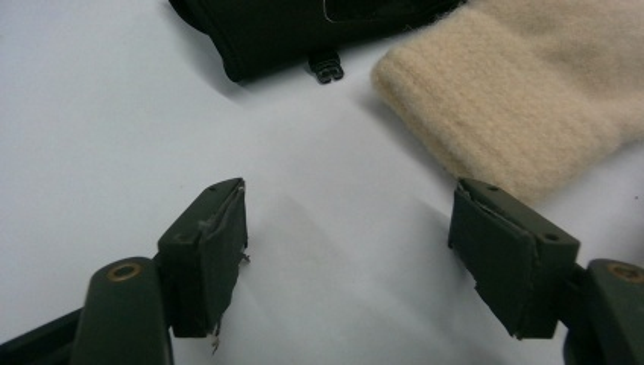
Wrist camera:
Question: What's the camera depth reading for the point at (x=176, y=213)?
Answer: 114 millimeters from the camera.

Question: distance camera the cream gloves at (x=524, y=98)
Answer: Roughly 113 millimeters from the viewpoint.

Question: Give the depth of the point at (x=142, y=95) relative to the camera.
Answer: 142 millimeters from the camera.

Question: Work out how far the cream gloves at (x=524, y=98) is from the point at (x=491, y=326).
Answer: About 76 millimeters apart.

Question: Depth to the point at (x=208, y=61), please.
Answer: Roughly 152 millimeters from the viewpoint.

Question: Along the viewing direction, how far away is the point at (x=378, y=35)?
Answer: Approximately 157 millimeters.

Question: Checking: how far is the point at (x=491, y=326) from my camera right now?
Answer: The camera is 96 millimeters from the point at (x=491, y=326).

Question: what's the real distance the point at (x=444, y=236) to the point at (x=421, y=336)
Answer: 33 millimeters

